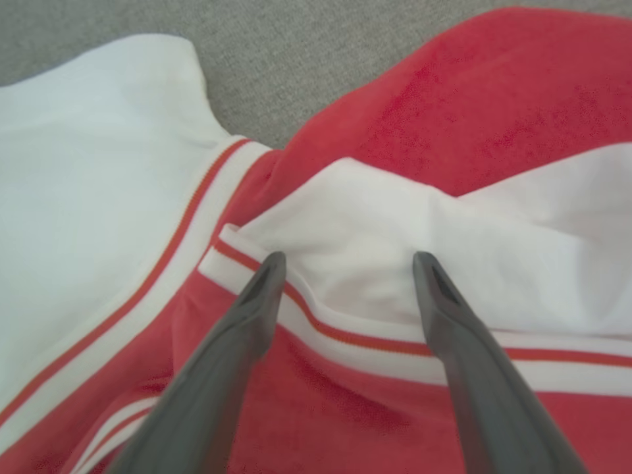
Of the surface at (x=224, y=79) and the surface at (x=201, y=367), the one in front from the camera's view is the surface at (x=201, y=367).
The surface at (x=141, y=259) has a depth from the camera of 11.7 cm.
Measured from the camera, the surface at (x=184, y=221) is 11.5 cm away.
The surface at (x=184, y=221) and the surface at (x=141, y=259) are 2.0 cm apart.
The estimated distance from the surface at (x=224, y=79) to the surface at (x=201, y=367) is 10.0 cm.
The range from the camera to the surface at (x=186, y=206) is 11.6 cm.
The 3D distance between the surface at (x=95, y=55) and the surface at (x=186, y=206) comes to 6.7 cm.
